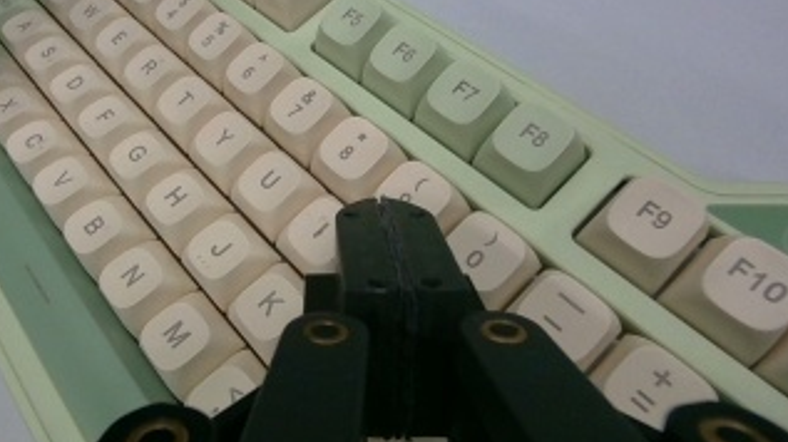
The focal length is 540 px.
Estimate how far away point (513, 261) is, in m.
0.105
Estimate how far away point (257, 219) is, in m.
0.128
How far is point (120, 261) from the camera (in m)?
0.126
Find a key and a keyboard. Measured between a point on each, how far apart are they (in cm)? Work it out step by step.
Key: at (742, 291), depth ≈ 9.4 cm
Keyboard: at (185, 90), depth ≈ 14.8 cm
Difference across the image ≈ 12.1 cm
Depth difference = 14.8 − 9.4 = 5.4 cm
Total distance = √(difference across the image² + depth difference²) = √(12.1² + 5.4²) = 13.3 cm
